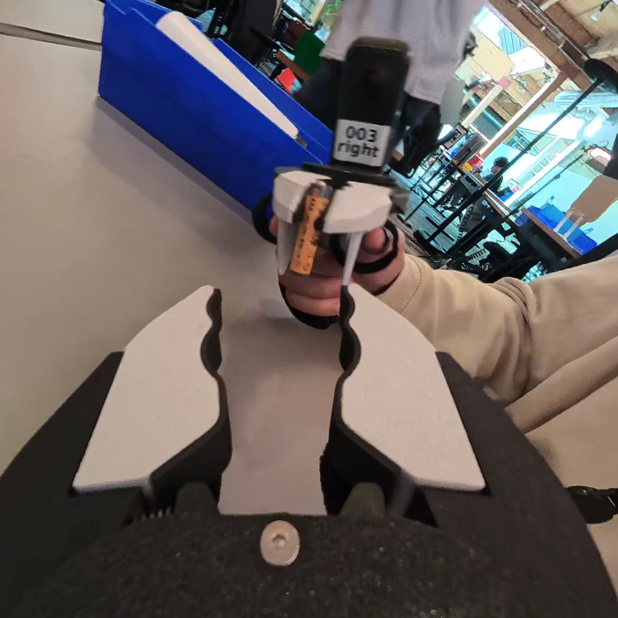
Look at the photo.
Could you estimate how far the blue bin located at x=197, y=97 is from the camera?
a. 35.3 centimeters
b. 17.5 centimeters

a

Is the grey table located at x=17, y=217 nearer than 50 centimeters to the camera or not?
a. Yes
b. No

a

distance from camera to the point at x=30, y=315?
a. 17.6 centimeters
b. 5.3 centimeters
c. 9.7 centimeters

a

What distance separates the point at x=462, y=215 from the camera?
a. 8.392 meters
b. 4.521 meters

b

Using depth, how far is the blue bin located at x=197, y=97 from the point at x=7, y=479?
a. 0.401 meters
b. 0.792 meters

a

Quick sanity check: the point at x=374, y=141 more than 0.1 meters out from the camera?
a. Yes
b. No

a

